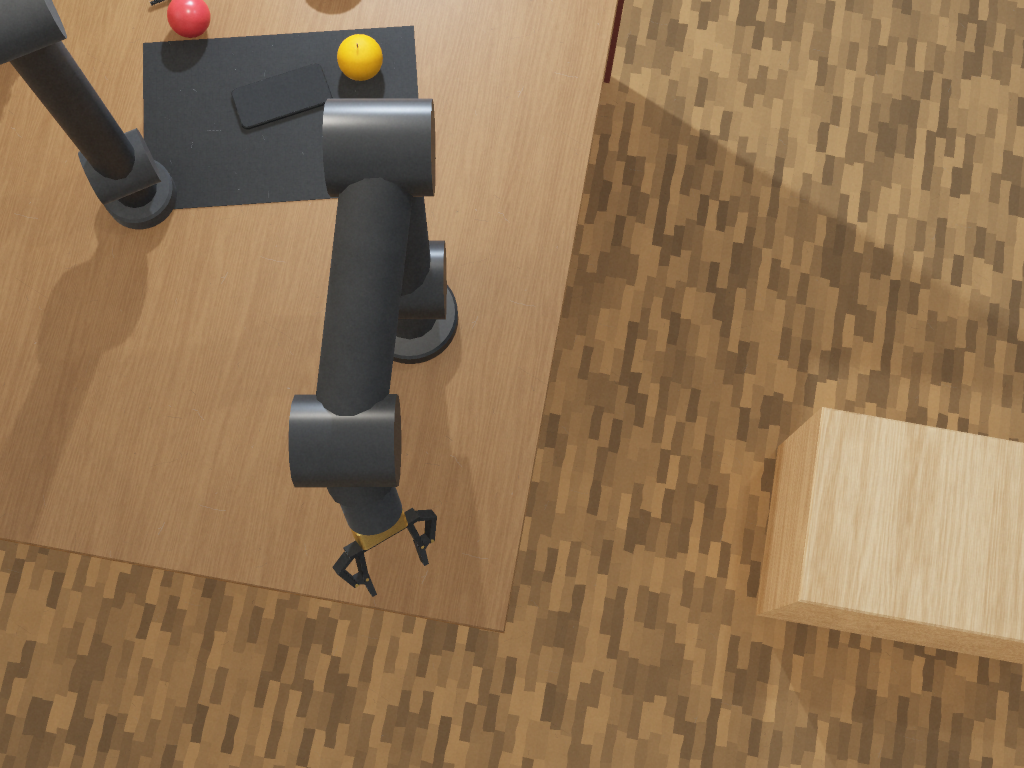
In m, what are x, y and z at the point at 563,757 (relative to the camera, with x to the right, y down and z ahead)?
(0.106, 0.767, 2.565)

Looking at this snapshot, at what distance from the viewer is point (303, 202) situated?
1927 millimetres

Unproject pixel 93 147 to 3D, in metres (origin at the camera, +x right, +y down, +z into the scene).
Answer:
(-0.559, -0.316, 1.670)

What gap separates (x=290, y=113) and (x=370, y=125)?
0.646 metres

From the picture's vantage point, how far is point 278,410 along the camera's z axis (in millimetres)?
1847

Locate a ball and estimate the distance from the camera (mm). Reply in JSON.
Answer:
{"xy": [188, 17], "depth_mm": 1934}

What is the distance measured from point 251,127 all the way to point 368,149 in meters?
0.664

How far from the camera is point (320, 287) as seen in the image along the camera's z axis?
1894mm

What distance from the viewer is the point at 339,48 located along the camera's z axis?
76.17 inches

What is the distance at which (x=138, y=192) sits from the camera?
1.842m

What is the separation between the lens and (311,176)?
1.936m

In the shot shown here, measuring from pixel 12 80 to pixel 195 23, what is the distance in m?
0.309

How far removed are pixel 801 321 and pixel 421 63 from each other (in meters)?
1.193

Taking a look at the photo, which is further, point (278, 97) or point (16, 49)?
point (278, 97)

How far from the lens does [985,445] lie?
2.334m

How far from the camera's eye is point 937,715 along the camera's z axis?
8.506ft

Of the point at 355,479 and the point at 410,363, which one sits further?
the point at 410,363

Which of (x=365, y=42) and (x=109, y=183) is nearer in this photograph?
(x=109, y=183)
